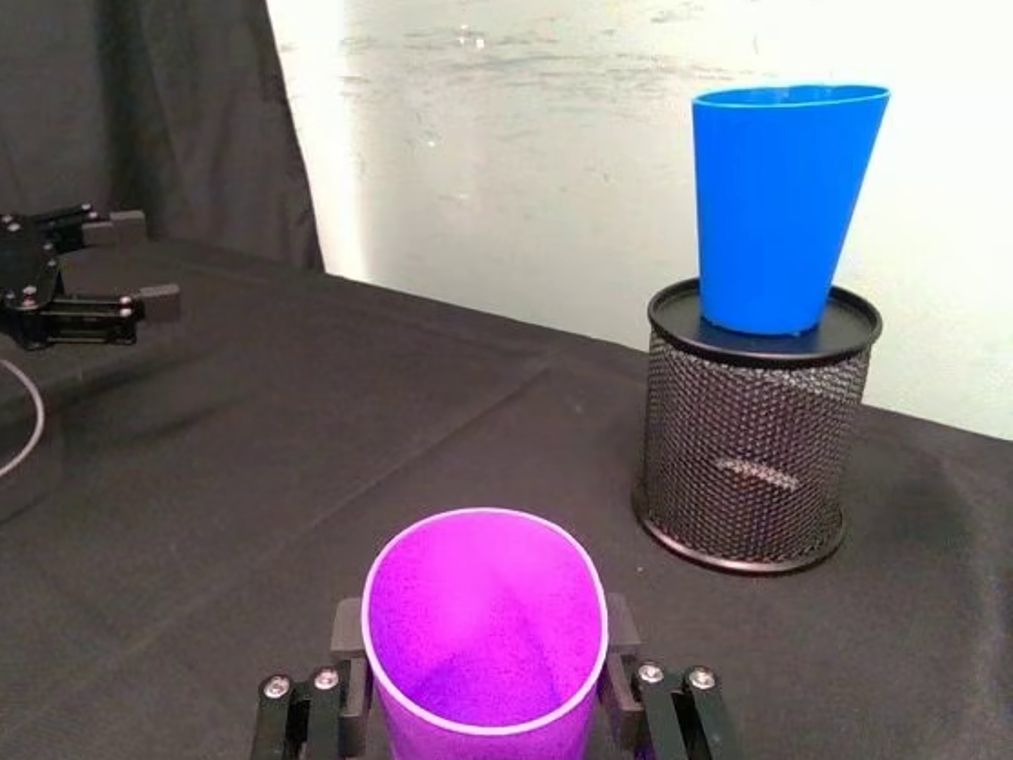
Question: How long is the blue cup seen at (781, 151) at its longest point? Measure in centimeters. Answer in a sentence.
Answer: The maximum extent of the blue cup seen at (781, 151) is roughly 9.3 centimetres.

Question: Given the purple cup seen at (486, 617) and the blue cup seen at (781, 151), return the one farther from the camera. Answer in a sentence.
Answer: Of the two, the purple cup seen at (486, 617) and the blue cup seen at (781, 151), the farther is the blue cup.

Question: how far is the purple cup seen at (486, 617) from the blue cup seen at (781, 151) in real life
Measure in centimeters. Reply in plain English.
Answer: Straight-line distance, the blue cup seen at (781, 151) to the purple cup seen at (486, 617): 16.9 centimetres.

